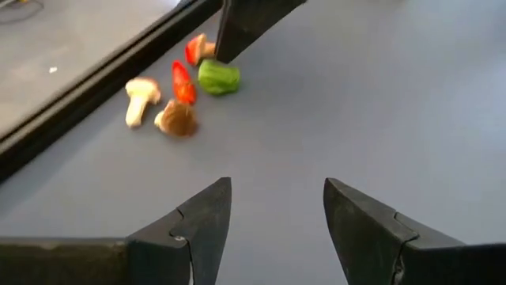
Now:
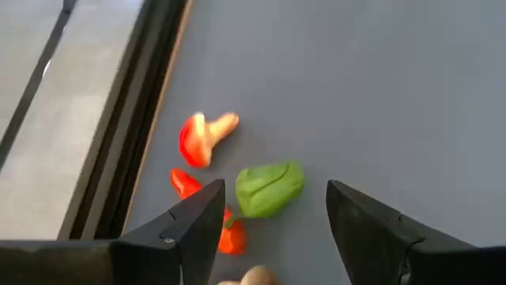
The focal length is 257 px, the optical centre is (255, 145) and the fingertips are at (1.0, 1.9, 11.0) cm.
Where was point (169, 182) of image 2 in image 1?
[171, 68]
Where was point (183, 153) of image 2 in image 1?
[187, 53]
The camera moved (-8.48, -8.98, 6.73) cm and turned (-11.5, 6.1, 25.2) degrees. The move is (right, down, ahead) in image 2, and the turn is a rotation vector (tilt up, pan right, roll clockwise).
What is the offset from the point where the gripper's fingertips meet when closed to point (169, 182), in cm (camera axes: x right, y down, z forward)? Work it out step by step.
Match in image 1: (171, 68)
Lens distortion: small
Corrected for the turn = (171, 68) rotated by (11.5, -6.1, -25.2) degrees = (93, 60)
Parallax in y = 60 - 182 = -122 px
Pixels from centre = 60 - 145 = -85 px
Depth = (focal length * move down - pixels from centre * move ahead) / parallax = (257 * (-8.98) - (-85) * 6.73) / (-122) = (-2307.86 - (-572.05)) / (-122) = -1735.81 / (-122) = 14.2 cm
Right of the camera = (x - centre x) * depth / focal length = (169 - 255) * 14.2 / 257 = -4.8 cm
Down from the camera = (y - centre y) * depth / focal length = (182 - 145) * 14.2 / 257 = 2.0 cm
From the fingertips = (right, down, depth) - fingertips = (-4.8, 2.0, 14.2) - (1.0, 1.9, 11.0) = (-5.8, 0.1, 3.2) cm
Between the fingers? no
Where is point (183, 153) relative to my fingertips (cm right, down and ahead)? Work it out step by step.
Match in image 1: (187, 53)
Lens distortion: small
Corrected for the turn = (187, 53) rotated by (11.5, -6.1, -25.2) degrees = (100, 37)
Parallax in y = 37 - 153 = -116 px
Pixels from centre = 37 - 145 = -108 px
Depth = (focal length * move down - pixels from centre * move ahead) / parallax = (257 * (-8.98) - (-108) * 6.73) / (-116) = (-2307.86 - (-726.84)) / (-116) = -1581.02 / (-116) = 13.6 cm
Right of the camera = (x - centre x) * depth / focal length = (183 - 255) * 13.6 / 257 = -3.8 cm
Down from the camera = (y - centre y) * depth / focal length = (153 - 145) * 13.6 / 257 = 0.4 cm
From the fingertips = (right, down, depth) - fingertips = (-3.8, 0.4, 13.6) - (1.0, 1.9, 11.0) = (-4.8, -1.5, 2.6) cm
Between the fingers? no
